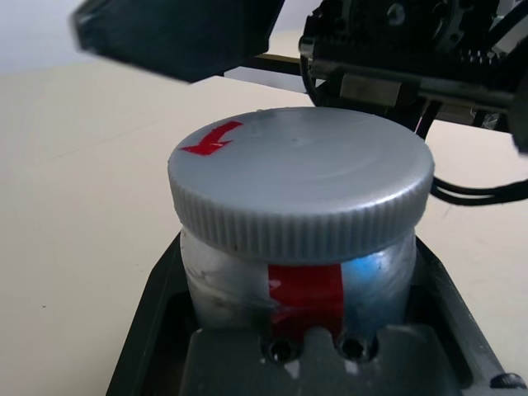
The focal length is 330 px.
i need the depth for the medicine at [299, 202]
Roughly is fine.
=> 6 centimeters.
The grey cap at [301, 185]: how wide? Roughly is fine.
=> 6 centimeters.
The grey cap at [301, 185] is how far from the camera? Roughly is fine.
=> 7 centimeters.
